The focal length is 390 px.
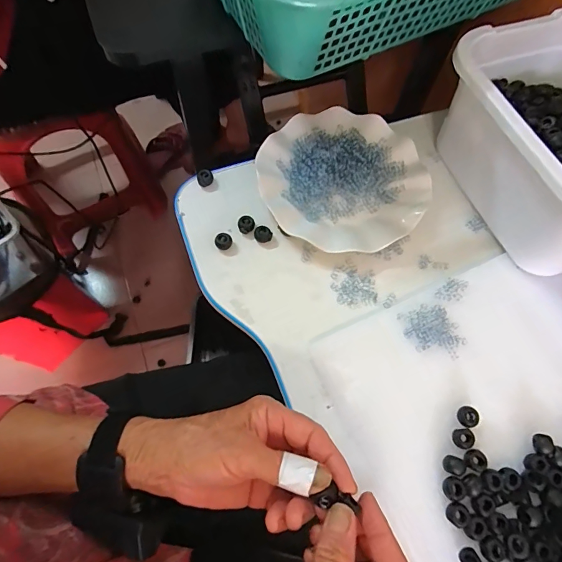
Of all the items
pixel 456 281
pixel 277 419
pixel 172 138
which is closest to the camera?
pixel 277 419

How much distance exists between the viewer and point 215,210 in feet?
1.409

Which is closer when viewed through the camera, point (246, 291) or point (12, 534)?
point (12, 534)

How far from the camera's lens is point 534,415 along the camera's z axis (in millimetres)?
356

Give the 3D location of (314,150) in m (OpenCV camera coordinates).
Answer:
(0.038, -0.147, 0.444)

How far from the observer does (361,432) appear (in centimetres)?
35.1

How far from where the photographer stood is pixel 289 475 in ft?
0.850

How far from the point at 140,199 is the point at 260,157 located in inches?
28.35

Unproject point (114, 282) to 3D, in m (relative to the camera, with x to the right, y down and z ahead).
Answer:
(-0.508, 0.005, 1.207)

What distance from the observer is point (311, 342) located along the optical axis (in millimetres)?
384

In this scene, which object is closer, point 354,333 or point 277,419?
point 277,419

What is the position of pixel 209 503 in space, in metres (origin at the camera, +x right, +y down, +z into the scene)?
(-0.051, 0.159, 0.282)

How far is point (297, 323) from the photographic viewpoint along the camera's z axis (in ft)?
1.284

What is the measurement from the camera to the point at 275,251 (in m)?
0.419

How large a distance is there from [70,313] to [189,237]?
24.16 inches

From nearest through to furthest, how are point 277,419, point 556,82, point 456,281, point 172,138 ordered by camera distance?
point 277,419, point 456,281, point 556,82, point 172,138

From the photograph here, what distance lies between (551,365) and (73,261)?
3.560 feet

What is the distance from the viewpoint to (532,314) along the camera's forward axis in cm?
39.5

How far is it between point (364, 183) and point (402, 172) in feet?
0.155

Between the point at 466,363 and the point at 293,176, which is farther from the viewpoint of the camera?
the point at 293,176

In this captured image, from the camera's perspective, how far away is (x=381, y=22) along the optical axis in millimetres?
346

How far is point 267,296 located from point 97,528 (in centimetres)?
23.6

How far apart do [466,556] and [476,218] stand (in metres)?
0.327
